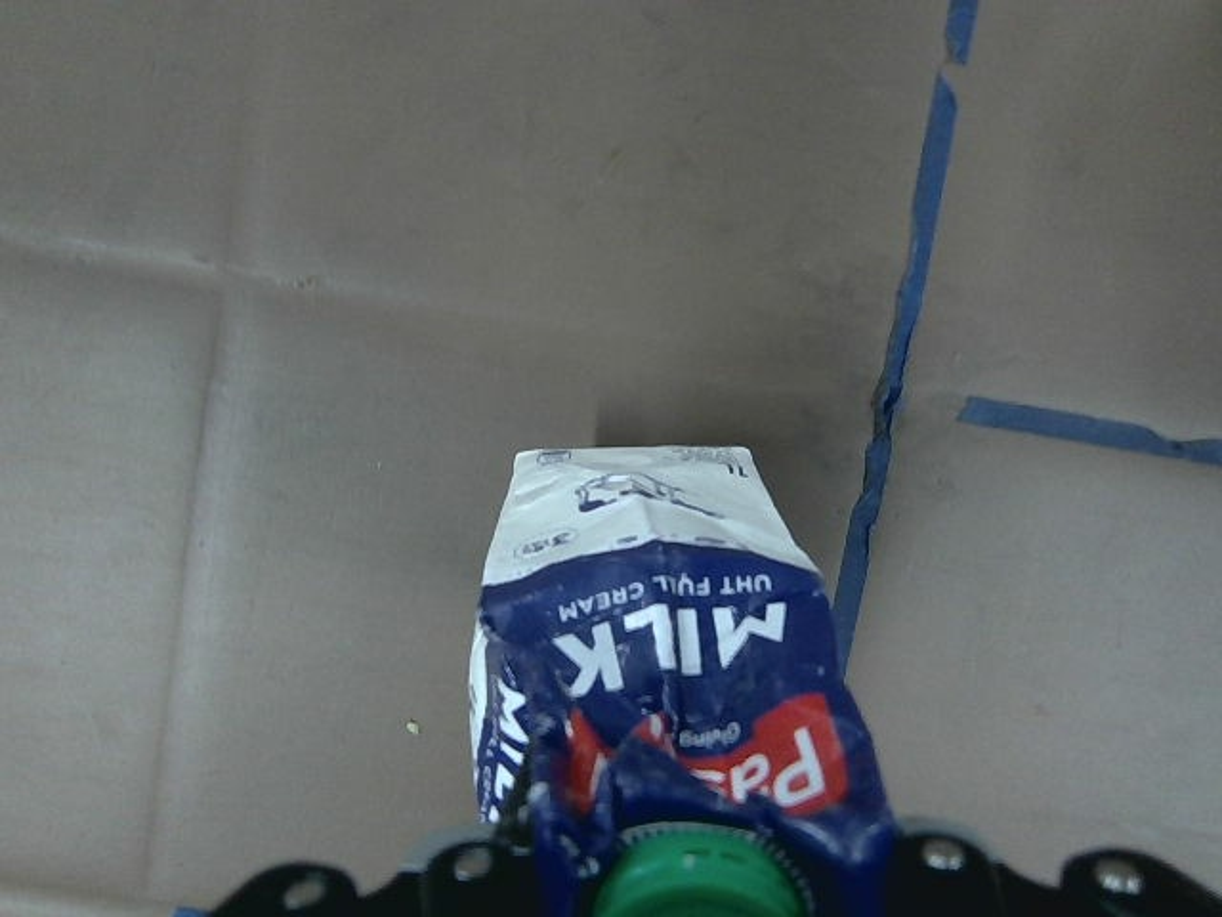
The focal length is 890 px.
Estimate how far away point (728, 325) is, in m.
0.315
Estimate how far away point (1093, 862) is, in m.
0.109
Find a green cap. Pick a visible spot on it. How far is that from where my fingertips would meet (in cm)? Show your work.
Where the fingertips would meet: pixel (681, 781), depth ~ 16.0 cm
Green cap: pixel (676, 874), depth ~ 11.2 cm
Ahead = object depth - fingertip depth = 11.2 - 16.0 = -4.8 cm
Right of the fingertips ~ -0.4 cm
Down from the fingertips ~ -0.5 cm
Distance = sqrt(ahead**2 + right**2 + down**2) = sqrt((-4.8)**2 + (-0.4)**2 + (-0.5)**2) = 4.8 cm
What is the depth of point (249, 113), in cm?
30.1
